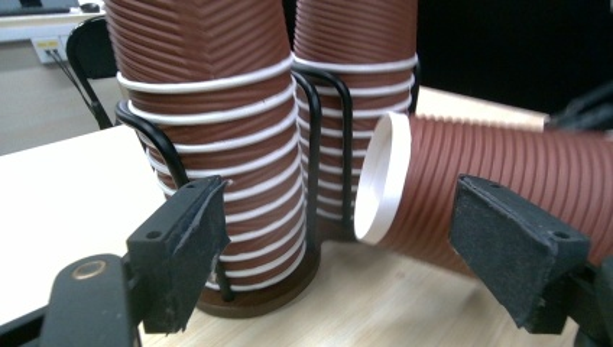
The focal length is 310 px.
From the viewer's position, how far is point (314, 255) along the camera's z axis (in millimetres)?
226

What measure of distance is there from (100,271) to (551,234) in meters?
0.090

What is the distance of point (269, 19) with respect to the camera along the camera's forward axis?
0.454 feet

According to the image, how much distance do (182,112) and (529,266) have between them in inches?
5.17

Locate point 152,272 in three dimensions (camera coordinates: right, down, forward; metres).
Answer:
(-0.032, 0.020, 0.064)

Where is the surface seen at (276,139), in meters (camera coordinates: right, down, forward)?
(-0.015, -0.018, 0.162)

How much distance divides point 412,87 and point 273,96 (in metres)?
0.134

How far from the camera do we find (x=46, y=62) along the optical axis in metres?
1.186

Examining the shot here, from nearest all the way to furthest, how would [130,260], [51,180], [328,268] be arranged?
[130,260], [328,268], [51,180]

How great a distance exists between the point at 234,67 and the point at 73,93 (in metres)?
1.515

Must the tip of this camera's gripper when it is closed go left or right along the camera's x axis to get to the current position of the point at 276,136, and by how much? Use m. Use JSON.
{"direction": "left", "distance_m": 0.025}

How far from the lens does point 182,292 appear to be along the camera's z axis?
2.76 inches

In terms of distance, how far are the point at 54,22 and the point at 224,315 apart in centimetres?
146.8

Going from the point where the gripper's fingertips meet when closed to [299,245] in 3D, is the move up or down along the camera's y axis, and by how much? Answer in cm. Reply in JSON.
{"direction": "down", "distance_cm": 4.0}

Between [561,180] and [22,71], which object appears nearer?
[561,180]

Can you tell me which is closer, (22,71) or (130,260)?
(130,260)

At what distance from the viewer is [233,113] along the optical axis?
139mm

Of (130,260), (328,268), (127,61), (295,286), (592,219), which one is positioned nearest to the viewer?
(130,260)

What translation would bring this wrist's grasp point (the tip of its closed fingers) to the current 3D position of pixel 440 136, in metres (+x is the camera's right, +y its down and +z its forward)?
(0.044, -0.022, 0.012)

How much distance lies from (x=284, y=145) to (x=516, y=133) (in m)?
0.106

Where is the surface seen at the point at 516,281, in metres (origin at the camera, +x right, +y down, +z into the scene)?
(0.049, 0.025, 0.072)

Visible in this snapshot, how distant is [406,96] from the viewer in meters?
0.220

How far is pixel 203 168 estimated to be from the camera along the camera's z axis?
150 mm

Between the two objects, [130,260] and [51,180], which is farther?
[51,180]

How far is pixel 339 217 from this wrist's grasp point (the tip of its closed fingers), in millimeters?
138

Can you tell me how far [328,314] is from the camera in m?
0.198

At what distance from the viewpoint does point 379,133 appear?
0.522ft
